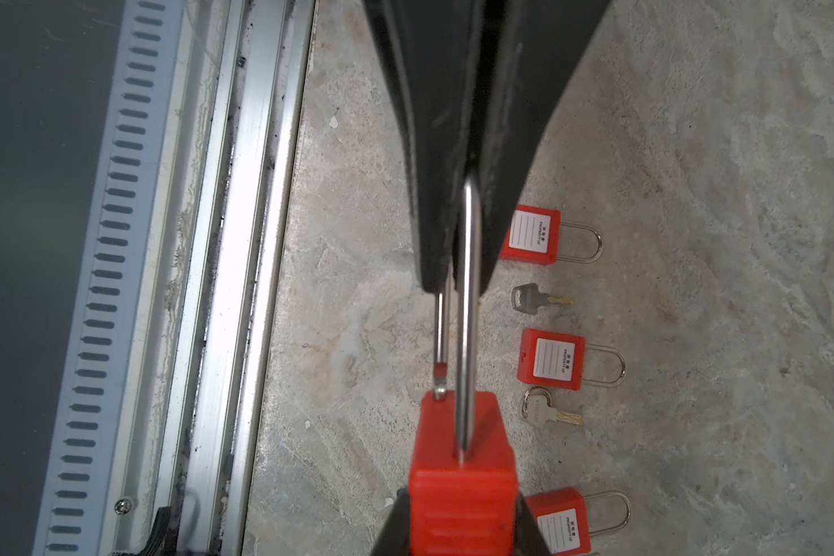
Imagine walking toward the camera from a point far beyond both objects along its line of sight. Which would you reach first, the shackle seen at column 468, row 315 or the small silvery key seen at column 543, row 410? the small silvery key
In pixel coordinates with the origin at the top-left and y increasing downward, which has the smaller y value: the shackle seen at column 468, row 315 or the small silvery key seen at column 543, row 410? the shackle
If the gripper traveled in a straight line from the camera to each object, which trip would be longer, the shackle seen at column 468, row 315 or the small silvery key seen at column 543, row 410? the small silvery key
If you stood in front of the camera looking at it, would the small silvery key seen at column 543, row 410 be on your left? yes
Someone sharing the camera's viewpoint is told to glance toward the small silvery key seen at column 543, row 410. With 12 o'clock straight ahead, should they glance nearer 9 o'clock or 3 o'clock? 3 o'clock
